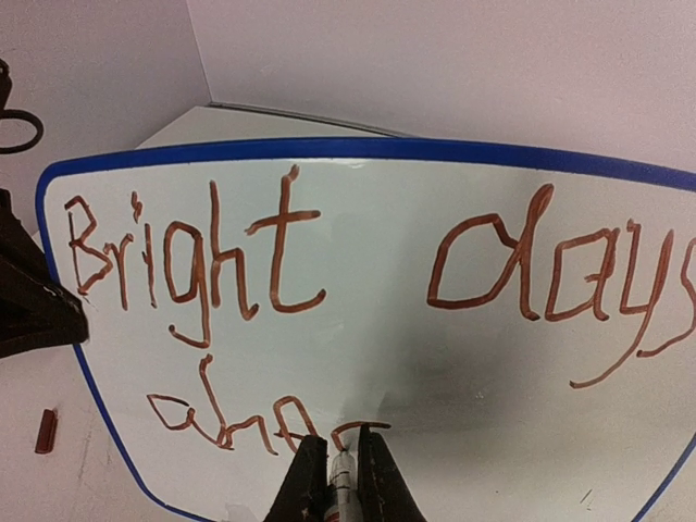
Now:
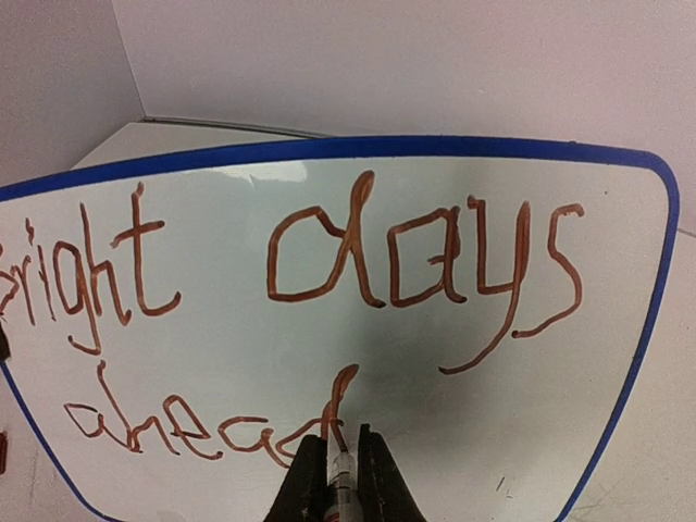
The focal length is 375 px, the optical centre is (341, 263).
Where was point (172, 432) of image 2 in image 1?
[276, 432]
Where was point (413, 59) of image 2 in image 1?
[500, 59]
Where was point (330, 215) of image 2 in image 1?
[506, 225]
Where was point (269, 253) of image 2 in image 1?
[437, 257]
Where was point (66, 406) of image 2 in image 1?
[150, 396]
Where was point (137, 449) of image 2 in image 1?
[228, 446]
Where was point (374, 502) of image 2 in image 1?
on the gripper
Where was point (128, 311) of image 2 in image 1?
[255, 305]
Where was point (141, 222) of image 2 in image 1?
[290, 209]
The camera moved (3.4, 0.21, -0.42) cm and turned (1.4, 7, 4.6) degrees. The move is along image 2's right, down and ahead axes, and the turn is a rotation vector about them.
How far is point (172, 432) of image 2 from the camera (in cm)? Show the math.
In image 1: (276, 432)
Lens distortion: too large to triangulate
Depth by eye ≈ 13.5 cm
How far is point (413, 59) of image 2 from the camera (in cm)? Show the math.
In image 1: (500, 59)
Lens distortion: too large to triangulate
Depth by eye ≈ 40.1 cm
